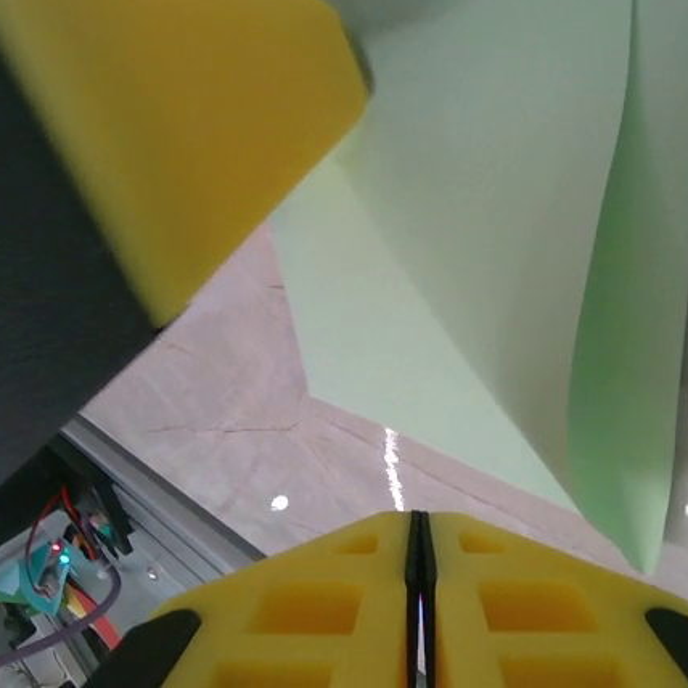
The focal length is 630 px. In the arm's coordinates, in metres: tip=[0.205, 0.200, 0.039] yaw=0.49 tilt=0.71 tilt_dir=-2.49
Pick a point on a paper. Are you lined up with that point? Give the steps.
Paper: pixel (438, 241)
Spot straight below the gripper: (536, 424)
Gap right in the picture ≈ -0.022 m
Gap up in the picture ≈ 0.030 m
Picture right, in the arm's axes = (cos(yaw), sin(yaw)) = (cos(0.49), sin(0.49)) = (0.882, 0.471)
Picture up, in the arm's axes = (-sin(yaw), cos(yaw)) = (-0.471, 0.882)
Move = gap right * picture right + gap up * picture up = -0.022 * (0.882, 0.471) + 0.030 * (-0.471, 0.882) = (-0.034, 0.016) m
Target = tip + move = (0.205, 0.200) + (-0.034, 0.016) = (0.171, 0.216) m
Length of the move = sqrt((-0.034)^2 + 0.016^2) = 0.038 m
Lined up (within 0.02 m)? 0.038 >= 0.02, so no
